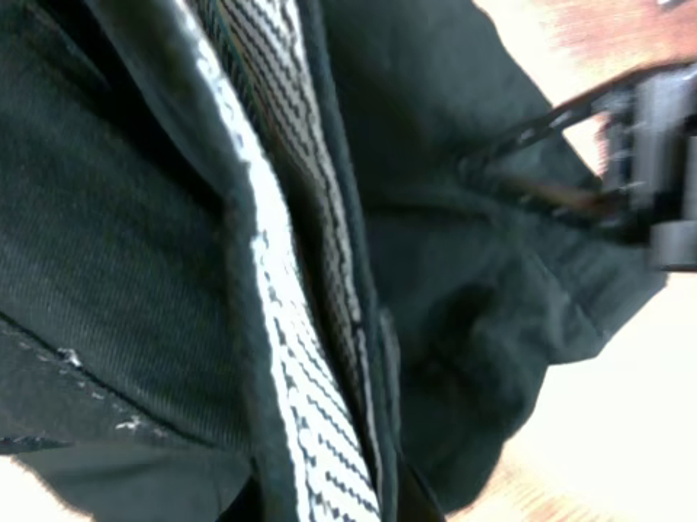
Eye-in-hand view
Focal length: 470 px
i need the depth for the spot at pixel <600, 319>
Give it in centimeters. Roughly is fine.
Approx. 29 centimeters
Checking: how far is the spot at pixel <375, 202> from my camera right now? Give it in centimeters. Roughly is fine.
Approx. 23 centimeters
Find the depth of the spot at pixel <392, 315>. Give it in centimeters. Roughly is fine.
Approx. 23 centimeters
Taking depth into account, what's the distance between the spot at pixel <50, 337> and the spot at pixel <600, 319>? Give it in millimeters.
Approx. 287 millimeters
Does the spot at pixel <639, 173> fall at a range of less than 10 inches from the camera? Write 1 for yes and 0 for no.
1
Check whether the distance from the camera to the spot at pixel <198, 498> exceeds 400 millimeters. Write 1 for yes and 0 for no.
0
